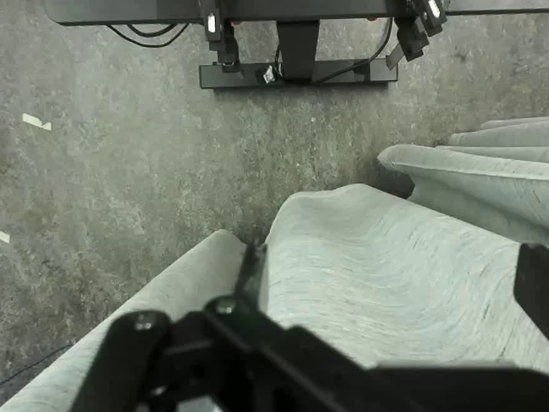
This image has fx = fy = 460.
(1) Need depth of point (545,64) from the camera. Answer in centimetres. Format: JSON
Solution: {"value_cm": 158.5}
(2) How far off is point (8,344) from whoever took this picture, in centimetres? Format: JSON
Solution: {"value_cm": 182.4}
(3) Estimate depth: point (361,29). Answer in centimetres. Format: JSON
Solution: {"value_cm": 160.4}
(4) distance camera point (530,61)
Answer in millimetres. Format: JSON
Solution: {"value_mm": 1587}
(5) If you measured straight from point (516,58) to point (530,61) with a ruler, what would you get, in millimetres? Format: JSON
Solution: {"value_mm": 53}
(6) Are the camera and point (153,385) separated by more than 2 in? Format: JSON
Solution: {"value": true}
